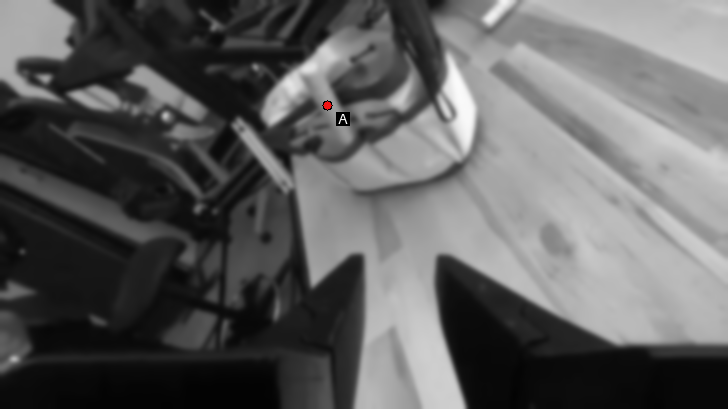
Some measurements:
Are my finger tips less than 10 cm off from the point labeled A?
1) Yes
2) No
2
